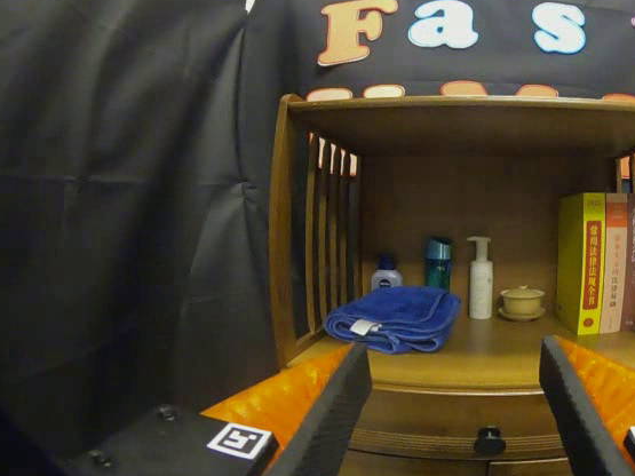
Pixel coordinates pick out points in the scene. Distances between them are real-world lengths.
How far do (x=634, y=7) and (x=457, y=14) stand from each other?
990mm

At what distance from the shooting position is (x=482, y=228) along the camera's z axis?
75.7 centimetres

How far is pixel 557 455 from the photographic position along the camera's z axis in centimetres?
35.6

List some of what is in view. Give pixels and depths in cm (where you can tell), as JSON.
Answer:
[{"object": "shut drawer", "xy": [454, 427], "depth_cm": 43.9}, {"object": "white pump bottle", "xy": [481, 279], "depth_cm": 71.6}, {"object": "folded blue towel", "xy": [394, 317]}, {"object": "saucer", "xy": [522, 317], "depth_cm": 65.5}]

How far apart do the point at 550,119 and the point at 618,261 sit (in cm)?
32.5

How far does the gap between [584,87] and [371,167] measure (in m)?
1.156

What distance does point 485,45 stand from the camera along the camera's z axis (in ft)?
4.298

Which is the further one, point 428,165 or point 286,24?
point 286,24

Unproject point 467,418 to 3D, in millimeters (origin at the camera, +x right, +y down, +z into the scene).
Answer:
(175, 289, 430)

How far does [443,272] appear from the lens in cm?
76.7

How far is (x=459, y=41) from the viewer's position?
1.351 meters

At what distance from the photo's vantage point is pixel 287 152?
543mm

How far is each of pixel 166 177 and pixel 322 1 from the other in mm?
1279

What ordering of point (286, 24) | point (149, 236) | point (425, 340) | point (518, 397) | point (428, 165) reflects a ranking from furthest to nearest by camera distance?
point (286, 24)
point (149, 236)
point (428, 165)
point (425, 340)
point (518, 397)

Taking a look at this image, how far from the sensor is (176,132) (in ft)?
3.873

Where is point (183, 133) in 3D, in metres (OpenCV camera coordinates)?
(-0.492, -0.380, 1.207)

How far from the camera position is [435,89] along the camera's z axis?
1.393 meters

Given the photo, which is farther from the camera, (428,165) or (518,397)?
(428,165)
